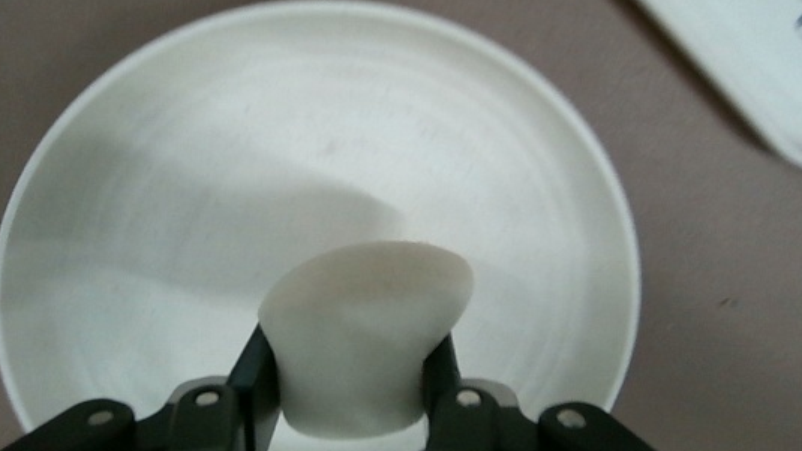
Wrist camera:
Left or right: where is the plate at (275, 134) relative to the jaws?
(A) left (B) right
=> A
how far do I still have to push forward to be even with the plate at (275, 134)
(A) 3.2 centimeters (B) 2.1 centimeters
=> B
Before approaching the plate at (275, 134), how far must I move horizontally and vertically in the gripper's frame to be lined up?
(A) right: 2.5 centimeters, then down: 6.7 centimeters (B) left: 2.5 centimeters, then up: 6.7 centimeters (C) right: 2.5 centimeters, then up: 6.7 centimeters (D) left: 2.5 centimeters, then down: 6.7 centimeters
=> B
